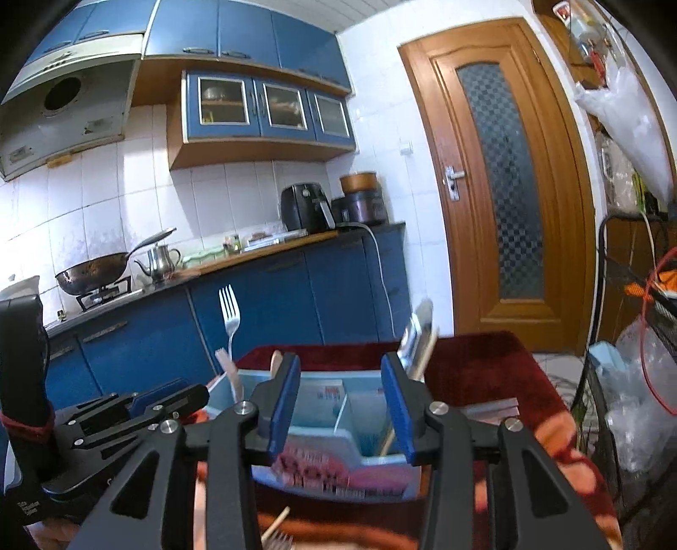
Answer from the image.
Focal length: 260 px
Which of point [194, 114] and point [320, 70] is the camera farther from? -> I think point [320, 70].
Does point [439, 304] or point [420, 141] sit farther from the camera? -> It's point [439, 304].
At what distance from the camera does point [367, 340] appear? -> About 4.3ft from the camera.
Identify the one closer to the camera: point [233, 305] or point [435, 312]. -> Point [233, 305], by the look of it.
